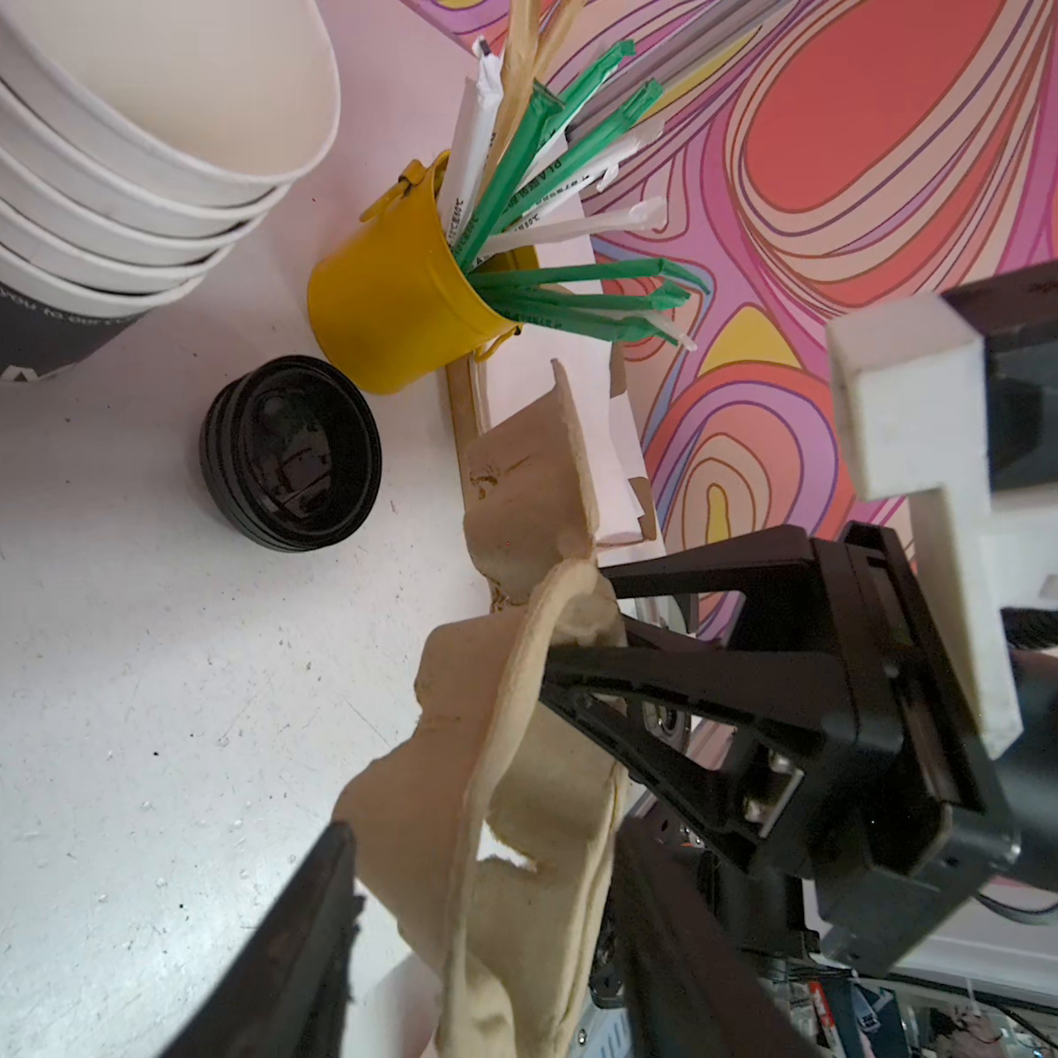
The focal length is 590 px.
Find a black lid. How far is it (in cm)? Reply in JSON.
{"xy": [290, 446], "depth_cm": 30.6}
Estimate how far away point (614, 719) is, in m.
0.175
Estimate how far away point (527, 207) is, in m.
0.352
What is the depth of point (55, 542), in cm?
24.4
